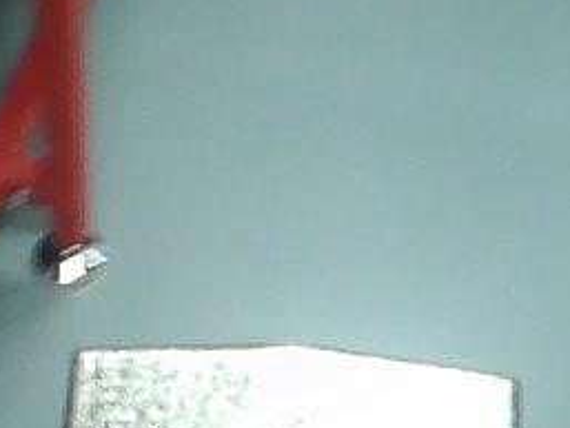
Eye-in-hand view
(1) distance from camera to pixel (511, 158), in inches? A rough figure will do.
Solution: The estimated depth of pixel (511, 158) from the camera is 60 in.
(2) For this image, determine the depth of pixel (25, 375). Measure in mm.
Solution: The range from the camera to pixel (25, 375) is 1226 mm.
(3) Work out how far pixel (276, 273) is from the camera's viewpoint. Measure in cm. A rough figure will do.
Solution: Pixel (276, 273) lies at roughly 135 cm from the camera.
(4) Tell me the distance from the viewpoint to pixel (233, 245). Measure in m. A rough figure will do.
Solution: From the viewpoint of this photo, pixel (233, 245) is 1.37 m away.
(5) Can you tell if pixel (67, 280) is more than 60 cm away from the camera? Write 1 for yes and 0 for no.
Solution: 1
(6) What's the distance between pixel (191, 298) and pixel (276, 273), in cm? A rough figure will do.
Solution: The actual distance between pixel (191, 298) and pixel (276, 273) is close to 11 cm.
